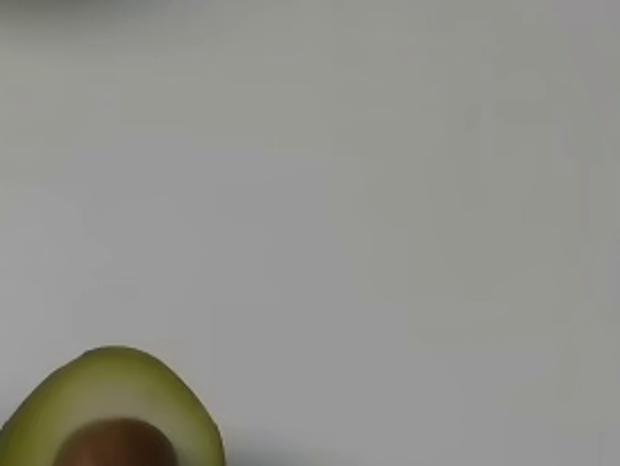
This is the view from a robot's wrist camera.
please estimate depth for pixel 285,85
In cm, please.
approx. 50.5 centimetres
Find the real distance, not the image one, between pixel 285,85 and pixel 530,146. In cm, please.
approx. 9.2 centimetres
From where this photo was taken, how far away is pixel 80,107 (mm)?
approx. 487 millimetres
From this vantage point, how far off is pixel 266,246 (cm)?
approx. 45.9 centimetres
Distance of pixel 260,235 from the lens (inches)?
approx. 18.2 inches
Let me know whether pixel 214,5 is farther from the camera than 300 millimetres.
yes
